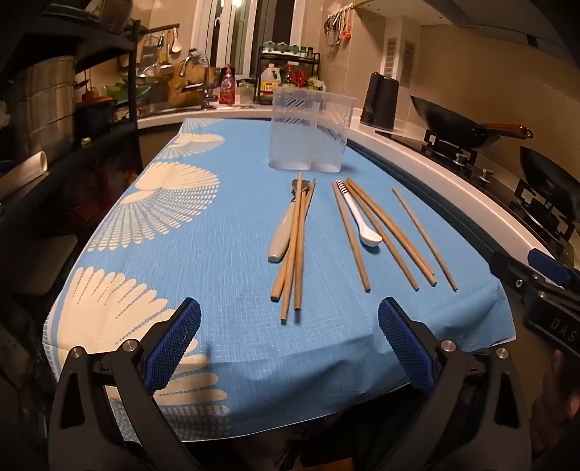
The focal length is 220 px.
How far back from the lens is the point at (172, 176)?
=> about 33.2 cm
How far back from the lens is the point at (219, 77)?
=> about 115.1 cm
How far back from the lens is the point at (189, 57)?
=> about 82.6 cm
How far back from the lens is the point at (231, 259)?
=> about 19.8 cm
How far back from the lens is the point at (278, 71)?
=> about 111.0 cm
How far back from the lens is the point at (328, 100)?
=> about 33.5 cm
